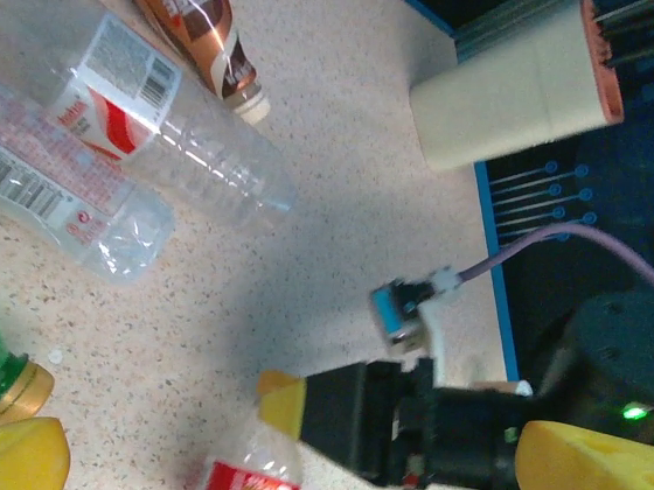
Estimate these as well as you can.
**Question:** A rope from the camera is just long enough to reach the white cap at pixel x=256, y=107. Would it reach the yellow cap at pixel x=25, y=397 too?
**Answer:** yes

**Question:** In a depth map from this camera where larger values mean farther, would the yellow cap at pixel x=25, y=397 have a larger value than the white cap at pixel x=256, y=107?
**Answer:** no

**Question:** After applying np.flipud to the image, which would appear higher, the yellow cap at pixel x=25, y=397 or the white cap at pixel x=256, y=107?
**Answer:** the yellow cap

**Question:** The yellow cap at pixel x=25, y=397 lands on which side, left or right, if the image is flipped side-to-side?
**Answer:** right

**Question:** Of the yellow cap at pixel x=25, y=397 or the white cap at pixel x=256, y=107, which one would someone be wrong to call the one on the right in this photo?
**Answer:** the yellow cap

